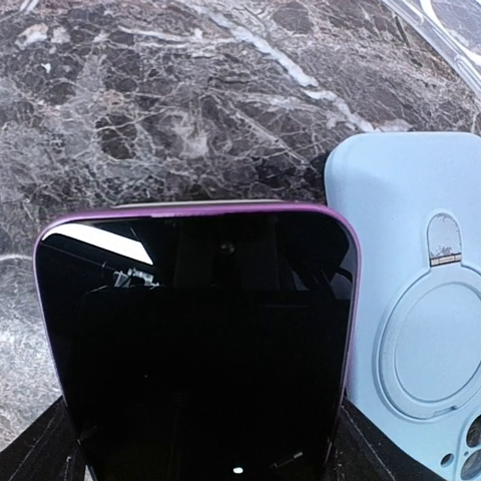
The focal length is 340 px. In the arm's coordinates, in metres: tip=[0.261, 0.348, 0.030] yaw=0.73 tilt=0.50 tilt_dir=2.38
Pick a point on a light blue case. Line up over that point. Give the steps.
Light blue case: at (426, 301)
Where the gripper would land: (202, 415)
Error right in the image ~ 0.075 m
Error up in the image ~ 0.031 m
Image right, in the arm's axes = (cos(yaw), sin(yaw)) = (cos(0.73), sin(0.73)) = (0.745, 0.667)
Image up, in the arm's axes = (-sin(yaw), cos(yaw)) = (-0.667, 0.745)
Move = error right * image right + error up * image up = 0.075 * (0.745, 0.667) + 0.031 * (-0.667, 0.745) = (0.035, 0.073) m
New position = tip + move = (0.261, 0.348) + (0.035, 0.073) = (0.296, 0.421) m
Distance to move = sqrt(0.035**2 + 0.073**2) = 0.081 m
Lined up already (within 0.02 m)? 0.081 >= 0.02, so no
